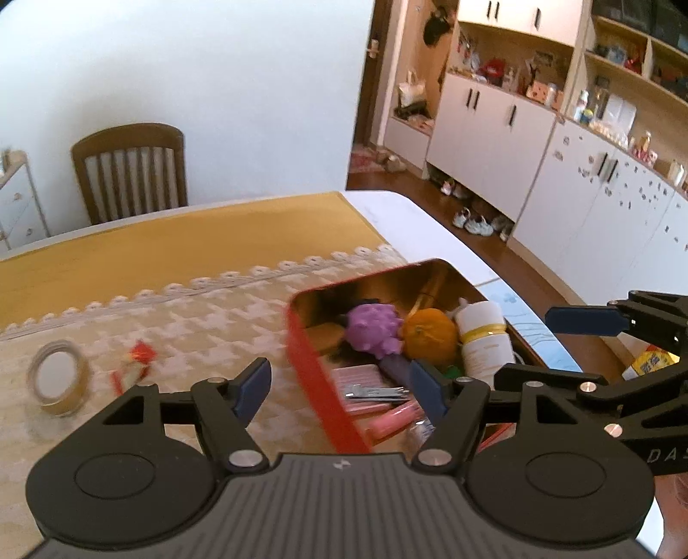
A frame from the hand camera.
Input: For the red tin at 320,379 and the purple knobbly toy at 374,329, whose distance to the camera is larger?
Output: The purple knobbly toy.
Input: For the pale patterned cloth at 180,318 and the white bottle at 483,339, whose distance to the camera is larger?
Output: The pale patterned cloth.
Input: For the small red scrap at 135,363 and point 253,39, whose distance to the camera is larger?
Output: Point 253,39.
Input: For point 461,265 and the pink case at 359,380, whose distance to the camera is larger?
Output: Point 461,265.
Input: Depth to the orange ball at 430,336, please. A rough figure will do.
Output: About 0.27 metres.
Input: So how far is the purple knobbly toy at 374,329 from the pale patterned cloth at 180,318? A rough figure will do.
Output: About 0.20 metres.
